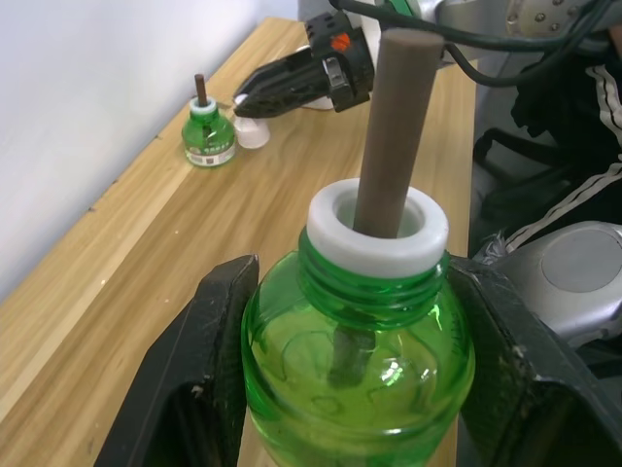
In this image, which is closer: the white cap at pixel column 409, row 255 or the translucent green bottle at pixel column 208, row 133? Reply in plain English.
Of the translucent green bottle at pixel column 208, row 133 and the white cap at pixel column 409, row 255, the one nearer the lens is the white cap.
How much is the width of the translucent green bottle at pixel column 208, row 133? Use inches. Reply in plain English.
The real-world width of the translucent green bottle at pixel column 208, row 133 is close to 1.7 inches.
